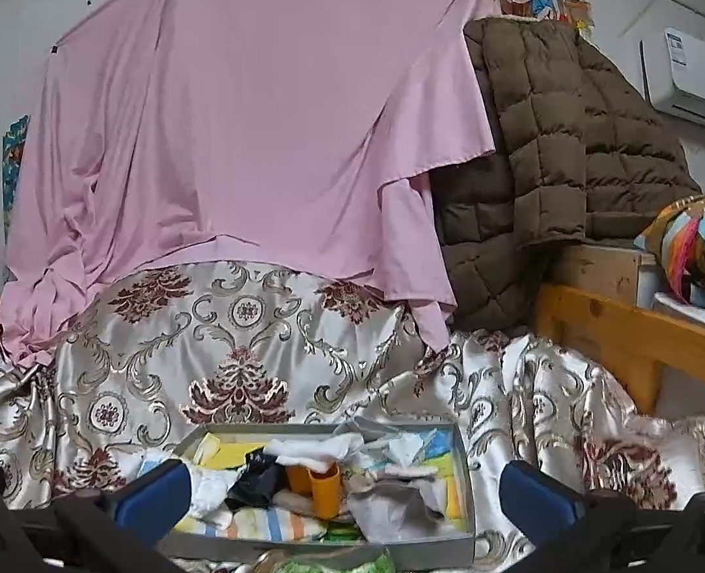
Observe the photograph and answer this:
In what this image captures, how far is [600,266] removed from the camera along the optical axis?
66.3 centimetres

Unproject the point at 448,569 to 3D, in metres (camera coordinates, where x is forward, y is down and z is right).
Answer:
(0.334, 0.224, 0.079)

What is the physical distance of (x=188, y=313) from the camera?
75.3 centimetres

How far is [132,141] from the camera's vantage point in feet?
3.525

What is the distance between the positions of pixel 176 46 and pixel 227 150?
1.084 ft

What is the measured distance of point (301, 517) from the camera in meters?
0.416

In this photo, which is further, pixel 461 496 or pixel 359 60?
pixel 359 60

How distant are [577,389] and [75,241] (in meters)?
1.112

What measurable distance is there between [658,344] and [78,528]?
59.5 cm

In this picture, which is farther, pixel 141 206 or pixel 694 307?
pixel 141 206

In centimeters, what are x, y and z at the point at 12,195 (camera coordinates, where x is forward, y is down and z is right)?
(108.5, -28.4, -93.1)

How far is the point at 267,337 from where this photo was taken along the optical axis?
72.8 centimetres

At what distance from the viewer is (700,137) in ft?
4.447

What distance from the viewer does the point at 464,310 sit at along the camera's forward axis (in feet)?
2.807

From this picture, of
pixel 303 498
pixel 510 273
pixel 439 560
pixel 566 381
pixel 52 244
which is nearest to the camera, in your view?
pixel 439 560

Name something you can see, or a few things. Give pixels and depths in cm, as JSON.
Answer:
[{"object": "shallow grey tray", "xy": [463, 460], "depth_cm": 48.4}, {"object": "brown quilted coat", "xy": [554, 156], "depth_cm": 69.9}, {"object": "black cloth", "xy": [260, 482], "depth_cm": 44.3}, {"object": "patterned satin bedspread", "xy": [209, 351], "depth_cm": 70.8}, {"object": "orange cup", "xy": [325, 489], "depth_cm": 40.0}]

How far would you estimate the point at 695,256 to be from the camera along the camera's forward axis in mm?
472

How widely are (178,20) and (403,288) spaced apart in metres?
0.919
